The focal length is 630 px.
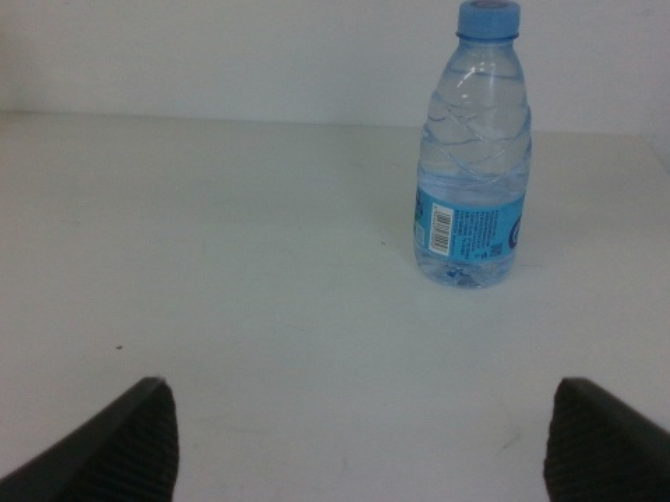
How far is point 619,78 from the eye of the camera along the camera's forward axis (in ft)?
1.904

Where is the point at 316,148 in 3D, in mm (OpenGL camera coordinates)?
(-18, 95, -586)

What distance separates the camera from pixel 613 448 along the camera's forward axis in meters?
0.093

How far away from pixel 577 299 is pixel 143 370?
0.839ft

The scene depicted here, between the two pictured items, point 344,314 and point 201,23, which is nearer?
point 344,314

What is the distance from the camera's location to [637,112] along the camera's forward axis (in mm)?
595

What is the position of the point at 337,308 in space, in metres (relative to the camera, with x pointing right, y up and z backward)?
(0.001, -0.035, -0.379)

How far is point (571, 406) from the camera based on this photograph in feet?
0.351

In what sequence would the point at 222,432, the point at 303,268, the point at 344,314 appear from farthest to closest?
the point at 303,268 → the point at 344,314 → the point at 222,432

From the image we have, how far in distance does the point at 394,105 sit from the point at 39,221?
13.29 inches

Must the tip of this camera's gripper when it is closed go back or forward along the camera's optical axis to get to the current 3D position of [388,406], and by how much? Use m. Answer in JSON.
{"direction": "forward", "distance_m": 0.193}

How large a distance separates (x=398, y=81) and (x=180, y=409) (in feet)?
1.327

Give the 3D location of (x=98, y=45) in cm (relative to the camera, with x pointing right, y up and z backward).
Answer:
(-23.3, 20.3, -62.5)

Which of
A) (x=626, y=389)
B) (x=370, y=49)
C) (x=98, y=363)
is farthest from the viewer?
(x=370, y=49)

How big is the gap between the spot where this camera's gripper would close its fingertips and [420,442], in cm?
18.6

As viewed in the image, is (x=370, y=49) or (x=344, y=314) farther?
(x=370, y=49)

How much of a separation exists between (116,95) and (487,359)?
0.489 m

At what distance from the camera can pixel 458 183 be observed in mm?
349

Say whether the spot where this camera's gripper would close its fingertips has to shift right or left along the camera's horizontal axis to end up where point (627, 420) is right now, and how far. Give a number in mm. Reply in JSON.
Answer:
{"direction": "right", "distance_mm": 38}

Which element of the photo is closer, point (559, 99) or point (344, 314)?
point (344, 314)

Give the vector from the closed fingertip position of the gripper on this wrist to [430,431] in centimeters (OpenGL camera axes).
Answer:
(3.9, -5.3, -17.9)

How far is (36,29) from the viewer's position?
625 mm

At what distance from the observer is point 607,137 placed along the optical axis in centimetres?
60.5

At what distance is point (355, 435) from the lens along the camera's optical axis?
0.971 feet

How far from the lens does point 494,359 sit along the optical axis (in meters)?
0.339

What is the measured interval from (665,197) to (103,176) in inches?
17.97

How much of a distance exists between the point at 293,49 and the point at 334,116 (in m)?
0.075
